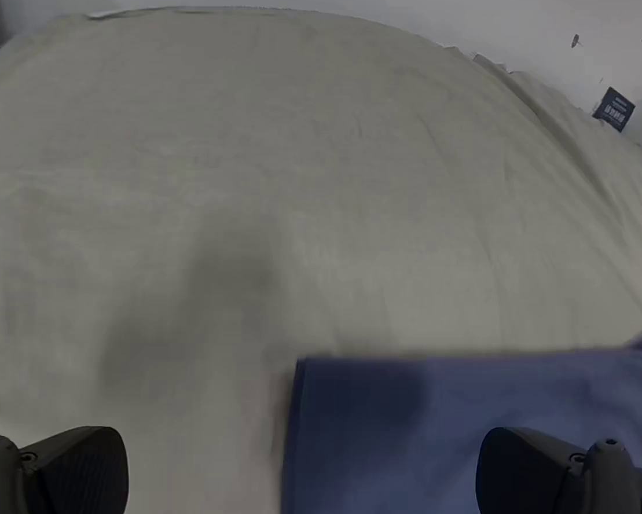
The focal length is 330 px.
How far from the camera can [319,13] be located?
1.901 feet

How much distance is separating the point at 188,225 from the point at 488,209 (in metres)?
0.243

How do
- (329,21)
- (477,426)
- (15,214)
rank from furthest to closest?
(329,21)
(15,214)
(477,426)

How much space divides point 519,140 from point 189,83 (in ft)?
1.352

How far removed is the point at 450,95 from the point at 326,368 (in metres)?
0.419

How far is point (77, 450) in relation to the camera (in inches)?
2.01

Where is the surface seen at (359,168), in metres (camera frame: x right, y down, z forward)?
(0.031, -0.071, 0.259)

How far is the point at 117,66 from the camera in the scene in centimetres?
31.8

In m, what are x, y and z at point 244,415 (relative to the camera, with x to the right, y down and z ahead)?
(-0.035, 0.073, 0.137)

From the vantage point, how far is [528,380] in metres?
0.173

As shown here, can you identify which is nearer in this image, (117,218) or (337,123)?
(117,218)

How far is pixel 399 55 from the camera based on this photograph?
0.478m

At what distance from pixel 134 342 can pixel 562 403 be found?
0.809 feet

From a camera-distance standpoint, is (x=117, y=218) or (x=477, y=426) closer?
(x=477, y=426)

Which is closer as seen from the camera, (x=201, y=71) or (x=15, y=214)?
(x=15, y=214)

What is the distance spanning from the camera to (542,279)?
0.762 ft

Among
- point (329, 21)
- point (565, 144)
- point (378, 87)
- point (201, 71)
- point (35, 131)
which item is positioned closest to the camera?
point (35, 131)

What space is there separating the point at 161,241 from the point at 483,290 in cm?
21.3

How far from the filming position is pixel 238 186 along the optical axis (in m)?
0.221

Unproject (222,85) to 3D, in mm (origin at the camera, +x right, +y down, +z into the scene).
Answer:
(-101, -182, 308)

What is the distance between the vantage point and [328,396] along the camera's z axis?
149mm

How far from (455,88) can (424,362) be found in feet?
1.428

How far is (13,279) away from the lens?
14.3 centimetres
